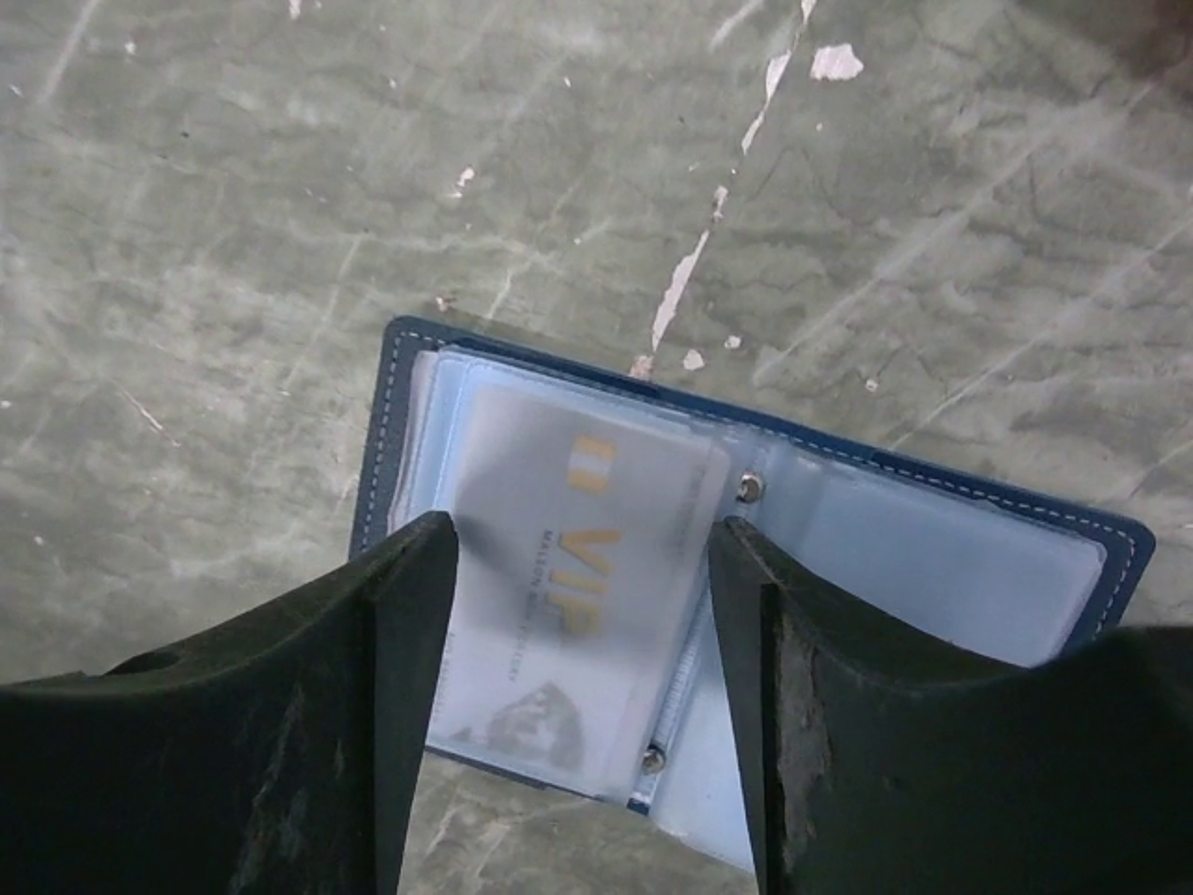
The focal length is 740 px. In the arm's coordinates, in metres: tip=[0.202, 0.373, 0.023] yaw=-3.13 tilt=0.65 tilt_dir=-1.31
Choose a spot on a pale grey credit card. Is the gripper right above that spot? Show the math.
Pale grey credit card: pixel (582, 508)
Spot straight below the gripper: (602, 513)
Gap right in the picture ≈ -0.005 m
Gap up in the picture ≈ 0.001 m
Picture right, in the arm's axes = (cos(yaw), sin(yaw)) = (cos(-3.13), sin(-3.13)) = (-1.000, -0.012)
Picture up, in the arm's axes = (-sin(yaw), cos(yaw)) = (0.012, -1.000)
Move = gap right × picture right + gap up × picture up = -0.005 × (-1.000, -0.012) + 0.001 × (0.012, -1.000) = (0.005, -0.001) m
New position = tip + move = (0.202, 0.373) + (0.005, -0.001) = (0.207, 0.372) m
Length of the move = √(0.005² + (-0.001)²) = 0.005 m
Lined up (within 0.02 m)? 0.005 < 0.02, so yes
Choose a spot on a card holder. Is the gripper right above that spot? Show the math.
Card holder: pixel (504, 437)
Spot straight below the gripper: (602, 513)
Gap right in the picture ≈ -0.022 m
Gap up in the picture ≈ 0.015 m
Picture right, in the arm's axes = (cos(yaw), sin(yaw)) = (cos(-3.13), sin(-3.13)) = (-1.000, -0.012)
Picture up, in the arm's axes = (-sin(yaw), cos(yaw)) = (0.012, -1.000)
Move = gap right × picture right + gap up × picture up = -0.022 × (-1.000, -0.012) + 0.015 × (0.012, -1.000) = (0.022, -0.015) m
New position = tip + move = (0.202, 0.373) + (0.022, -0.015) = (0.224, 0.358) m
Length of the move = √(0.022² + (-0.015)²) = 0.027 m
Lined up (within 0.02 m)? 0.027 ≥ 0.02, so no
